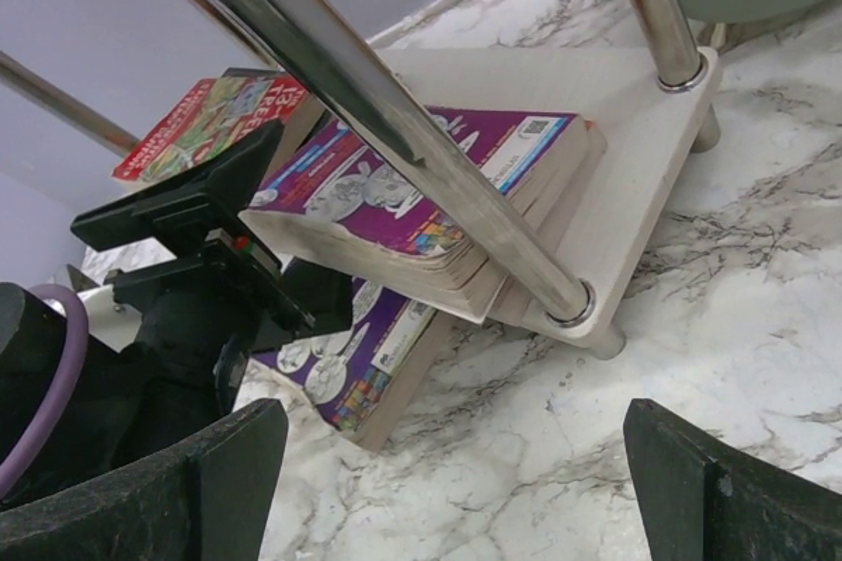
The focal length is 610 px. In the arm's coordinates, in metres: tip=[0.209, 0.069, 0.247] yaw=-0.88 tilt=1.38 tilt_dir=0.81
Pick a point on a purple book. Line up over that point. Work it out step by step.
Purple book: at (336, 185)
Spot straight below the gripper: (690, 535)
Gap right in the picture ~ -0.139 m
Gap up in the picture ~ 0.195 m
Picture right, in the arm's axes = (cos(yaw), sin(yaw)) = (cos(-0.88), sin(-0.88)) = (0.637, -0.771)
Picture up, in the arm's axes = (-sin(yaw), cos(yaw)) = (0.771, 0.637)
Move = gap right * picture right + gap up * picture up = -0.139 * (0.637, -0.771) + 0.195 * (0.771, 0.637) = (0.062, 0.231) m
New position = tip + move = (0.209, 0.069) + (0.062, 0.231) = (0.271, 0.300) m
Distance to move = sqrt(0.062**2 + 0.231**2) = 0.239 m
Already lined up (within 0.02 m)? 0.239 >= 0.02, so no
